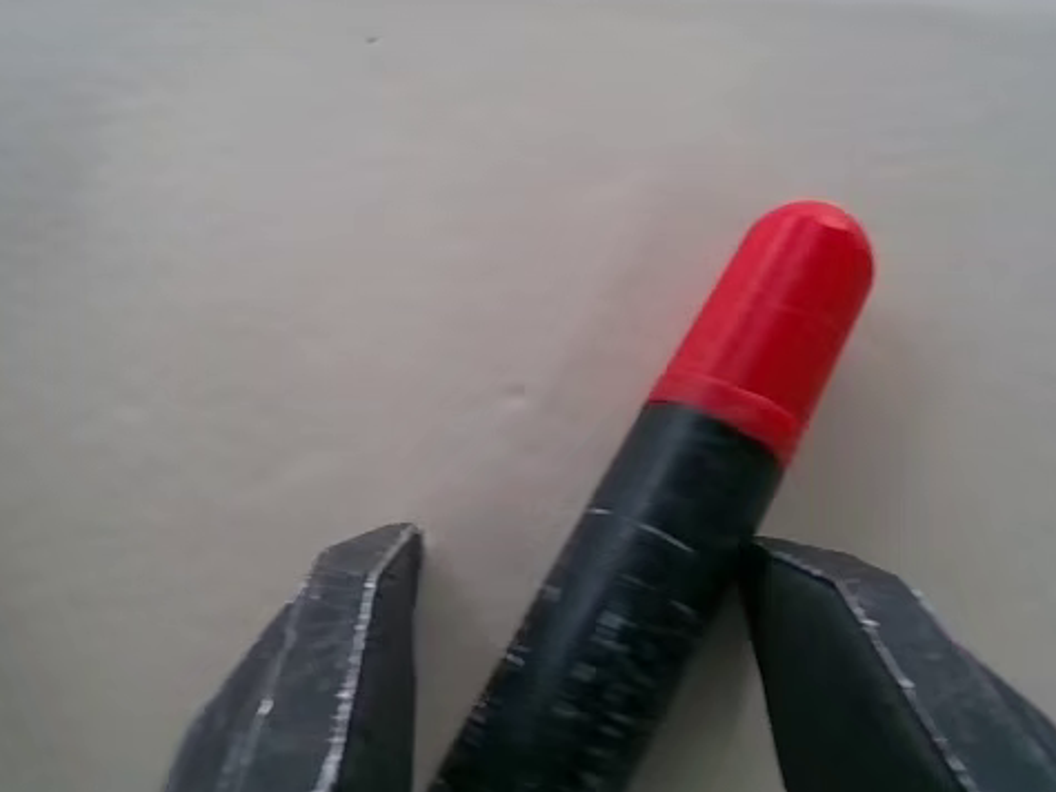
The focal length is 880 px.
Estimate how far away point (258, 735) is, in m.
0.063
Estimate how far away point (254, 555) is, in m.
0.101
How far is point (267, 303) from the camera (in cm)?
10.9
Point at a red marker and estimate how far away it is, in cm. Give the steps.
Pixel: (552, 741)
Edge pixels: (575, 533), (717, 606)
Size in the image = sqrt((717 - 575)^2 + (606 - 533)^2) = 160 px
Actual size: about 1.7 cm
Depth = focal length * actual size / size in the image = 880 * 1.7 / 160 = 9.3 cm
